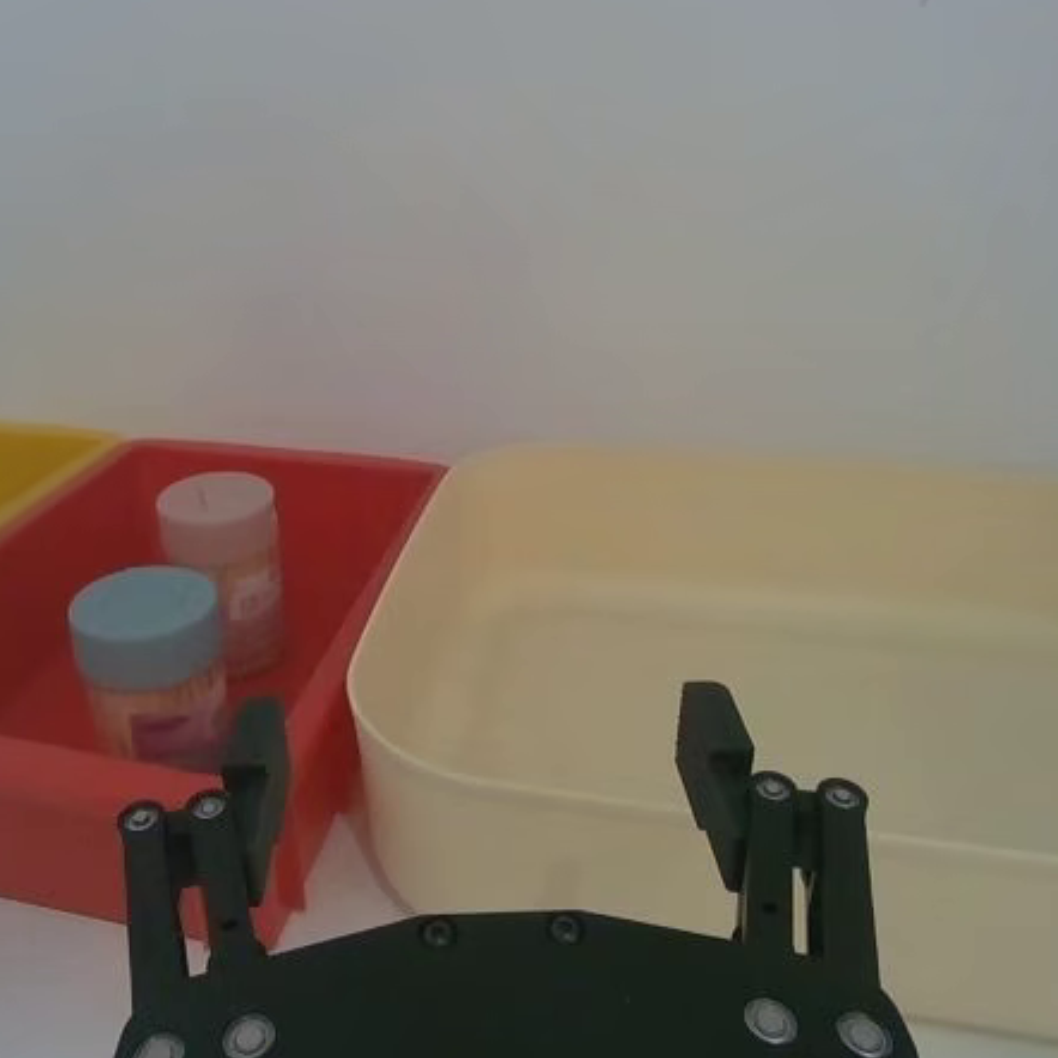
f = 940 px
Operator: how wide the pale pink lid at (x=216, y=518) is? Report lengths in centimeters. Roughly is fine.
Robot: 5 cm
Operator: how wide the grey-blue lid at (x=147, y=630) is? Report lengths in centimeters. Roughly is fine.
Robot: 5 cm
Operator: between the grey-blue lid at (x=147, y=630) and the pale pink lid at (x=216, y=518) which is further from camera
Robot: the pale pink lid
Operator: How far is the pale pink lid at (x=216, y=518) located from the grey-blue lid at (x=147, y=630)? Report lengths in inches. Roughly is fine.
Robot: 3 in
